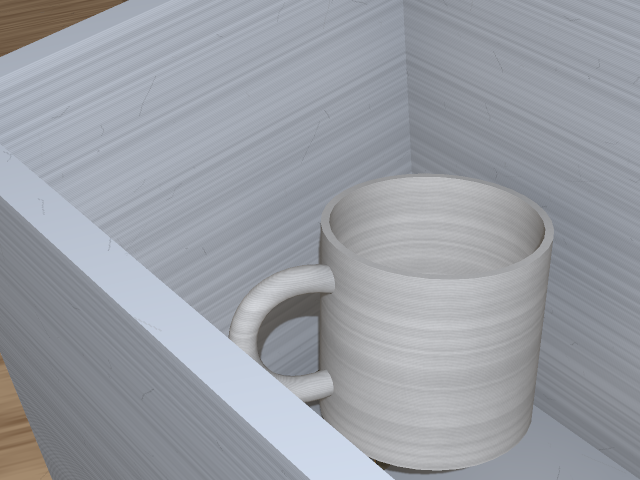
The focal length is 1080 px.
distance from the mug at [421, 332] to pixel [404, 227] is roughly 7.7 cm
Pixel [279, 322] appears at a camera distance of 46.0 cm.
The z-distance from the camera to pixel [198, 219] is 40.1 cm.
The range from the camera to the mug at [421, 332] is 35.6 cm.
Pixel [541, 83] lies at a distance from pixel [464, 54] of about 3.7 cm.
